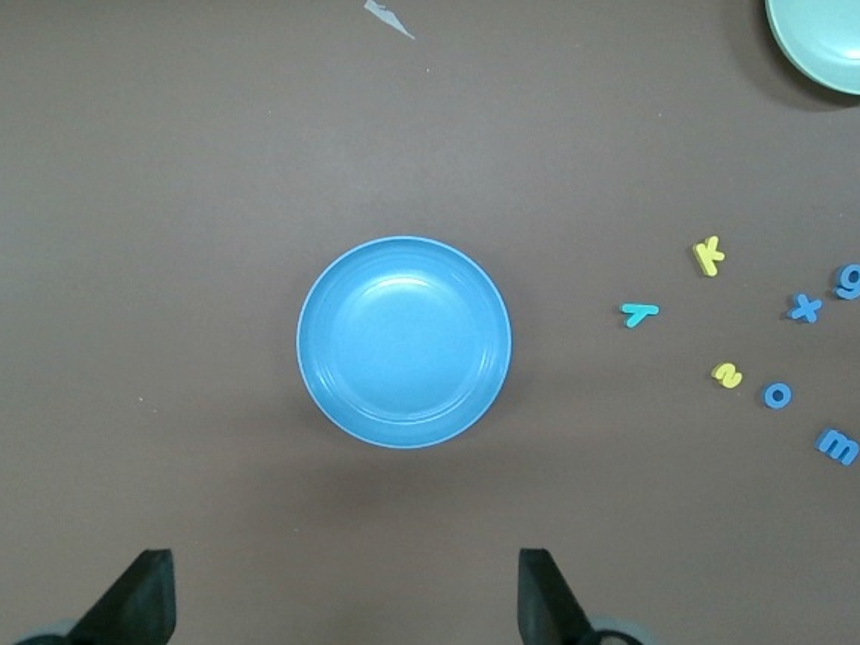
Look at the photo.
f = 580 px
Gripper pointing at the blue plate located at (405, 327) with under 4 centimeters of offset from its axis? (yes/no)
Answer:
No.
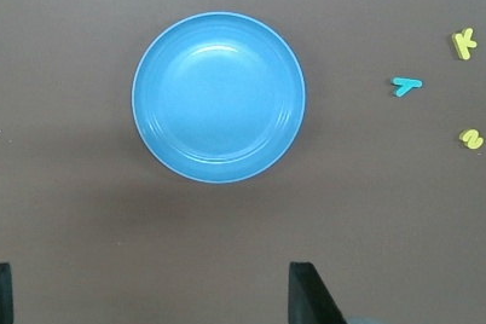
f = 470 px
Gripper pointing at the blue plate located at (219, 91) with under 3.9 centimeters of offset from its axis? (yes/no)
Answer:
No.
